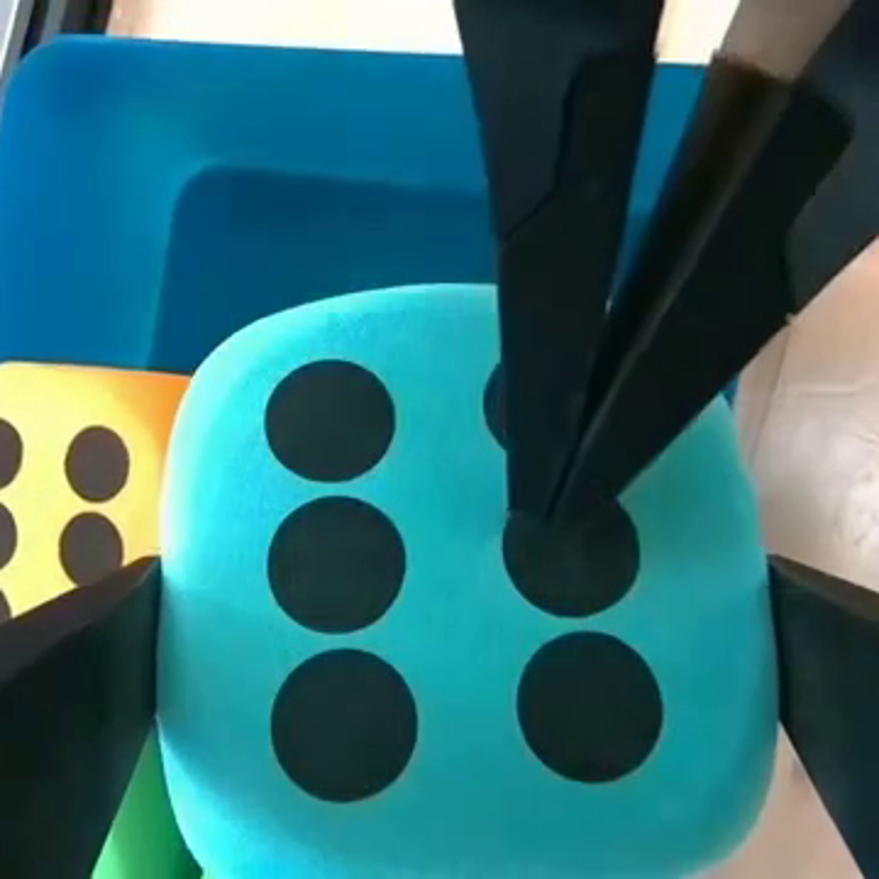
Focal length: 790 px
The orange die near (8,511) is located 4.8 inches from the end effector's fingertips.
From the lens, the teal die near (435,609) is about 3.8 inches away.
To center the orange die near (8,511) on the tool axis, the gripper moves 3.9 inches left and 0.8 inches down.
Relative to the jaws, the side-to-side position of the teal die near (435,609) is 0.2 inches left.
